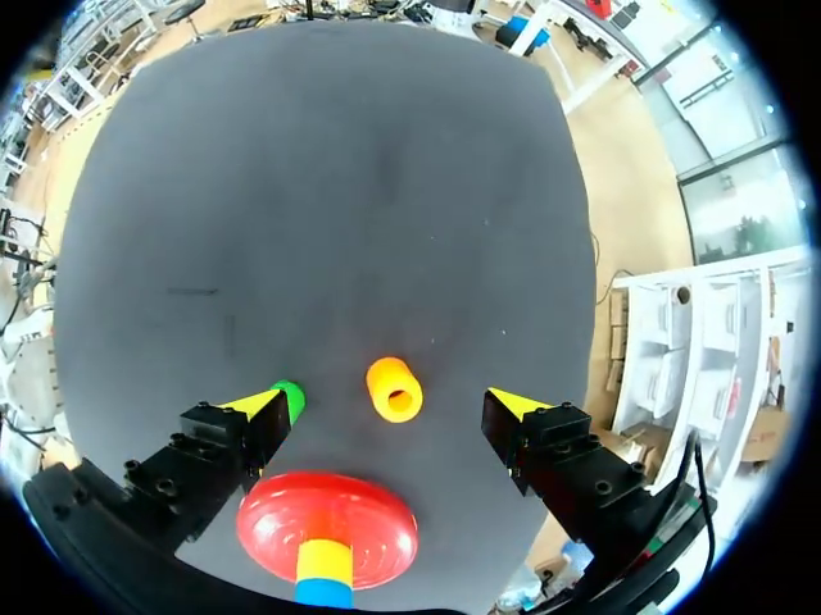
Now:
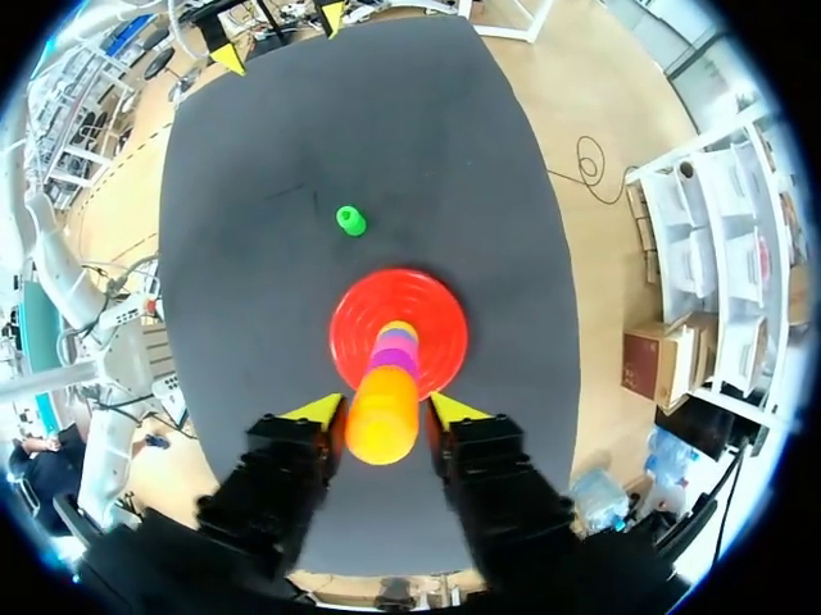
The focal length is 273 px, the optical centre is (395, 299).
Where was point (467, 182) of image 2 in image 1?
[491, 364]
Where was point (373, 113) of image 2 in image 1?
[371, 175]
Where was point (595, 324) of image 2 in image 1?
hidden
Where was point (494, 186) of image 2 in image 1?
[526, 374]
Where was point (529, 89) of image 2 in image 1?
hidden
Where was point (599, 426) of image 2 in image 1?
hidden
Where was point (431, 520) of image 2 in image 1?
out of view
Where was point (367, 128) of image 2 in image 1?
[350, 204]
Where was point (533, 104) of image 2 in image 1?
hidden
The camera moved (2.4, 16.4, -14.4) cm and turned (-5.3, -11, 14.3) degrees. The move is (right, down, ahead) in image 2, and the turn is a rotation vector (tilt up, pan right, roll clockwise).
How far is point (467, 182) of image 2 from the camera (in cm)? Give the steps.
Match in image 1: (491, 364)
Lens distortion: too large to triangulate
Depth by eye ≈ 32.9 cm
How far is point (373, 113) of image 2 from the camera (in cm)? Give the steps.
Match in image 1: (371, 175)
Lens distortion: too large to triangulate
Depth by eye ≈ 33.1 cm
